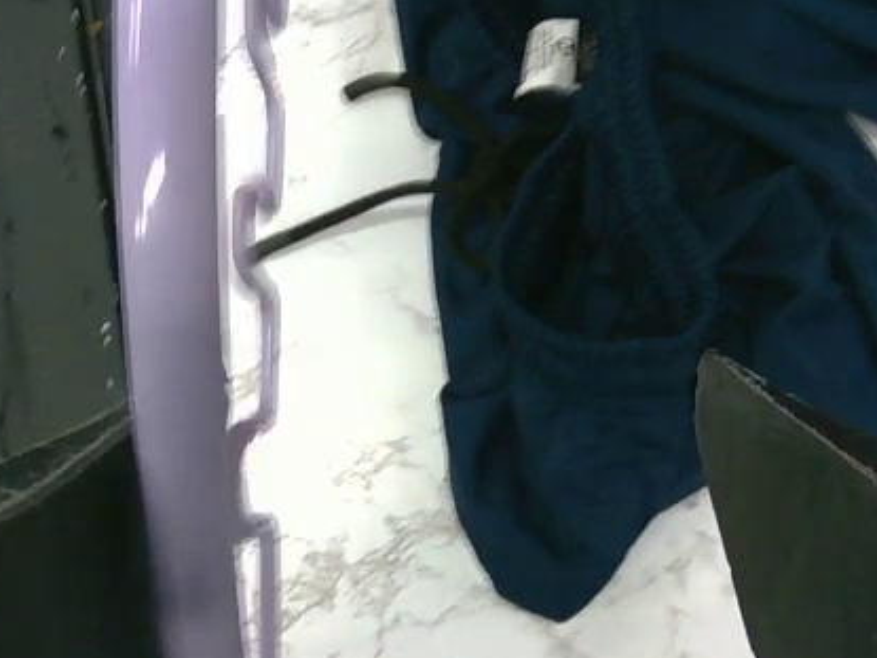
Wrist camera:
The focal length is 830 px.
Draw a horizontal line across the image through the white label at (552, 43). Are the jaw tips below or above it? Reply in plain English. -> In the image, the jaw tips are below the white label at (552, 43).
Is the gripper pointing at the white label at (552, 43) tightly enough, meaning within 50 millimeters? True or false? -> False.
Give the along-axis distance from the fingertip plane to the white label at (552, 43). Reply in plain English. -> 222 millimeters more.
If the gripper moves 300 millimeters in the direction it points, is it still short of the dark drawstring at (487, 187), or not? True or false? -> False.
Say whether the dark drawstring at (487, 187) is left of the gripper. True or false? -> False.
